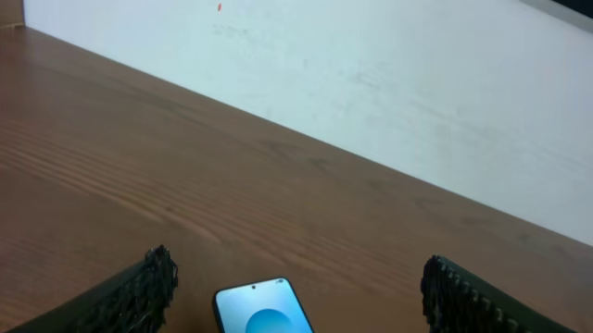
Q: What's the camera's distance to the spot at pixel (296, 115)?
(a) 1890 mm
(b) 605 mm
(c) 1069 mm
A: (b)
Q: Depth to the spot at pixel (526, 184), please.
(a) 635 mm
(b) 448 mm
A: (a)
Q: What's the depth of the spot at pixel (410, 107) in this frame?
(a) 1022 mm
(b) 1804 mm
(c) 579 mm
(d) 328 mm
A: (c)
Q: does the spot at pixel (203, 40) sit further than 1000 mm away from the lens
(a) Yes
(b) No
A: (b)
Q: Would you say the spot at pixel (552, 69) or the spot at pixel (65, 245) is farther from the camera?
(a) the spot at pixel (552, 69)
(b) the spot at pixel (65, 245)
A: (a)
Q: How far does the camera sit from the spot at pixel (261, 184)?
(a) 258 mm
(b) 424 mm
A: (b)
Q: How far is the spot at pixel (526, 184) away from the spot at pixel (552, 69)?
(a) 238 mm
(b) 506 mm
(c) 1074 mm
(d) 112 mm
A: (a)
